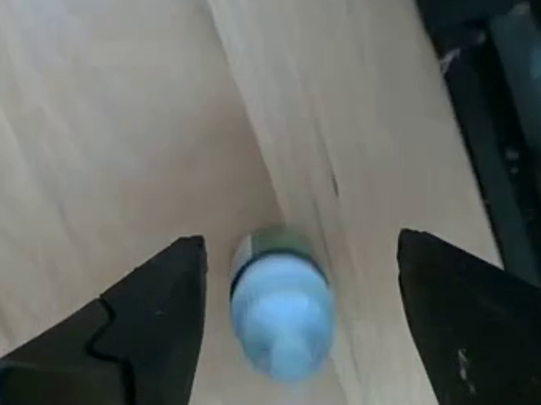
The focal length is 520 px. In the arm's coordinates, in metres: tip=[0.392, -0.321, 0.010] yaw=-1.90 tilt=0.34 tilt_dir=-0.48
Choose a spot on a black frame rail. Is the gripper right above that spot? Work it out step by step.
Black frame rail: pixel (520, 102)
Where the gripper would land: (299, 245)
Gap right in the image ~ 0.052 m
Gap up in the image ~ 0.030 m
Image right, in the arm's axes = (cos(yaw), sin(yaw)) = (cos(-1.90), sin(-1.90)) = (-0.323, -0.946)
Image up, in the arm's axes = (-sin(yaw), cos(yaw)) = (0.946, -0.323)
Move = gap right * image right + gap up * image up = 0.052 * (-0.323, -0.946) + 0.030 * (0.946, -0.323) = (0.012, -0.059) m
Goal = tip + move = (0.392, -0.321) + (0.012, -0.059) = (0.404, -0.380) m
Distance to move = sqrt(0.012**2 + (-0.059)**2) = 0.060 m
Lined up (within 0.02 m)? 0.060 >= 0.02, so no
